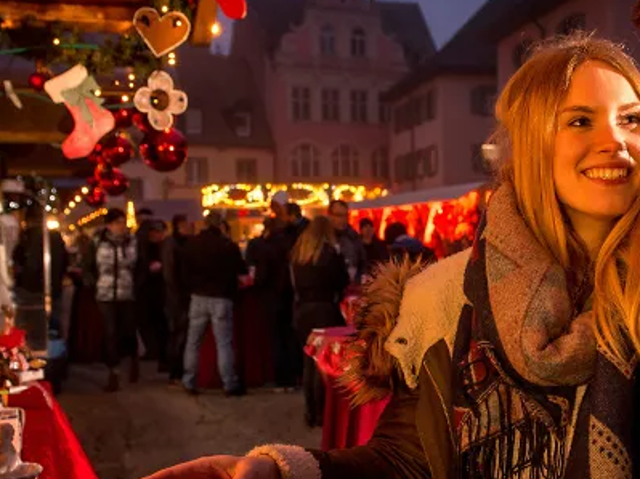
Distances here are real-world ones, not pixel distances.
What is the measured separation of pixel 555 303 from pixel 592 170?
0.30m

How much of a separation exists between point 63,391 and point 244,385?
2.16 metres

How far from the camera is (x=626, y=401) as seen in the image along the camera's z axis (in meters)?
1.42

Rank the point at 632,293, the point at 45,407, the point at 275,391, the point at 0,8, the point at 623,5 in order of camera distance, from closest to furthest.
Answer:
the point at 632,293, the point at 45,407, the point at 0,8, the point at 275,391, the point at 623,5

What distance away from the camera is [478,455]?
1505 millimetres

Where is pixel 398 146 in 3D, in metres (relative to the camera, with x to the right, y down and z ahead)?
(3.99, -4.69, 36.93)

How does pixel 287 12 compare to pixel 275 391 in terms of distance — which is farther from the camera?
pixel 287 12

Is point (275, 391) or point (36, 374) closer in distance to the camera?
point (36, 374)

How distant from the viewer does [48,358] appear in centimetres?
845

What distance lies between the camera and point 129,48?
5.76 meters

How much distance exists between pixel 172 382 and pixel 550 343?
849 cm

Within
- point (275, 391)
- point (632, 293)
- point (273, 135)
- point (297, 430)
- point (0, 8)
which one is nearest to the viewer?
point (632, 293)

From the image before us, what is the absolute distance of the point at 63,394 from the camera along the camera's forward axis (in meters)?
8.81

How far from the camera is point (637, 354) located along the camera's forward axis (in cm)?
145

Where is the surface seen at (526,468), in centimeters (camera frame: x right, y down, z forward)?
(43, 48, 150)

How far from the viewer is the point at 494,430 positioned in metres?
1.50

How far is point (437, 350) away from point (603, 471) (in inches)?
16.7

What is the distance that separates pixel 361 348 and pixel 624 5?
56.7ft

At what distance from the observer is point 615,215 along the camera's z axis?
157 cm

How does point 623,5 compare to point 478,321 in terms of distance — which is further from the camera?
point 623,5

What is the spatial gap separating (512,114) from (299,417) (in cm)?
646

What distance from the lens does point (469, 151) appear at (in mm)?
31124

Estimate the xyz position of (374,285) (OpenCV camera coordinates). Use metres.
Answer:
(0.14, 0.11, 1.80)
